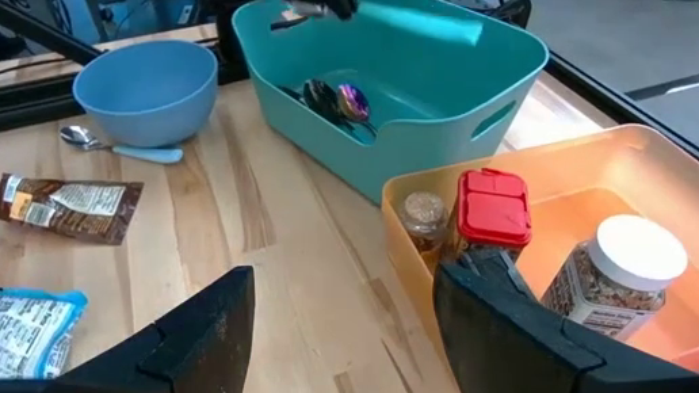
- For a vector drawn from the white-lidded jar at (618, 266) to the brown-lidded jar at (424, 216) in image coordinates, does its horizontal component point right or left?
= left
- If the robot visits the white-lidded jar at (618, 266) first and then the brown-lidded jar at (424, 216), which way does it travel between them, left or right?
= left
